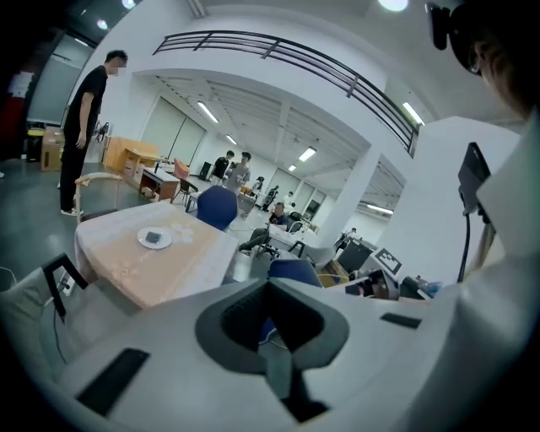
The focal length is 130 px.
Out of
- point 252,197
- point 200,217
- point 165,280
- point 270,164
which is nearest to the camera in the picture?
point 165,280

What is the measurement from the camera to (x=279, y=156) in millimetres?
4641

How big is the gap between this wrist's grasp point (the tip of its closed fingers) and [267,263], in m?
1.922

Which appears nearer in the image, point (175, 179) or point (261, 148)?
point (175, 179)

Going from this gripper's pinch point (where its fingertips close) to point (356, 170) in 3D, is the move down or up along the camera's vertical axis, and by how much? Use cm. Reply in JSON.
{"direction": "up", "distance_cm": 73.3}

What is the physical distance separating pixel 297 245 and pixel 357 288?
5.102ft

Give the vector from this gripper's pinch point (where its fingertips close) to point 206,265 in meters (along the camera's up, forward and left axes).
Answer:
(-0.160, 0.385, 0.269)

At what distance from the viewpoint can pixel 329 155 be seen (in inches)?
119.29

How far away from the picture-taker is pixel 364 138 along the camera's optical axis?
53.71 inches

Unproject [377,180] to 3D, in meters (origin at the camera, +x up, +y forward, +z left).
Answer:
(0.890, 2.588, -2.821)

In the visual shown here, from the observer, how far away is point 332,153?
9.157 ft

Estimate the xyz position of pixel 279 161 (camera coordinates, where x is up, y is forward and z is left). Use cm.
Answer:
(212.8, 474.4, -49.3)

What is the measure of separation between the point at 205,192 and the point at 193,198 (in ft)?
2.047

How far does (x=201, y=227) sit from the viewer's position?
0.740 metres

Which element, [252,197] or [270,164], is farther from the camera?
[270,164]

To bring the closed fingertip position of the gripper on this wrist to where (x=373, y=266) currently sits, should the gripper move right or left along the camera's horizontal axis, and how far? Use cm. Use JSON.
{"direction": "right", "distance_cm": 17.8}

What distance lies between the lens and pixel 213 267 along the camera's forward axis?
506 millimetres

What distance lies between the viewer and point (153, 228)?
484mm

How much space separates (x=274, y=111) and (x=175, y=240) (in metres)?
2.998

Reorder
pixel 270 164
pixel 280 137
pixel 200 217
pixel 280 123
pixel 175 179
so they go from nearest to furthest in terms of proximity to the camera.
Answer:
pixel 200 217 → pixel 175 179 → pixel 280 123 → pixel 280 137 → pixel 270 164

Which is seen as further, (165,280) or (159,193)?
(159,193)

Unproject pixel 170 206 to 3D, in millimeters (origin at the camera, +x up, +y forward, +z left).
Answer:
(65, 750, 667)

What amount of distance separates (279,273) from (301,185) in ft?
15.512

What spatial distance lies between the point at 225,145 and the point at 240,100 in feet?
9.025

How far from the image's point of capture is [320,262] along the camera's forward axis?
1.276 metres

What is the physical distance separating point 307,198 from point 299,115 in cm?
340.4

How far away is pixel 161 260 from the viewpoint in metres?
0.380
